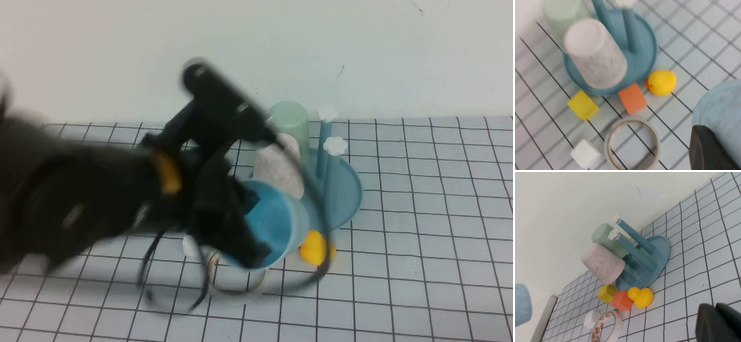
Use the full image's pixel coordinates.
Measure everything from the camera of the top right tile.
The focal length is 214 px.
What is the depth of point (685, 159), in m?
0.35
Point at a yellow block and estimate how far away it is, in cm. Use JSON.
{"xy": [583, 105], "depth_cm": 37.9}
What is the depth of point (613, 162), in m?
0.36
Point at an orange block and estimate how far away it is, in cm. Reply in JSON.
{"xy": [632, 98], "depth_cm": 36.6}
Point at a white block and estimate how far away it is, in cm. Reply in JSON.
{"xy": [585, 154], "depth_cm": 35.3}
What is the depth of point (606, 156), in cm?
36.0
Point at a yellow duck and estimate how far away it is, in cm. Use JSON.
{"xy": [662, 82], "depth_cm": 37.0}
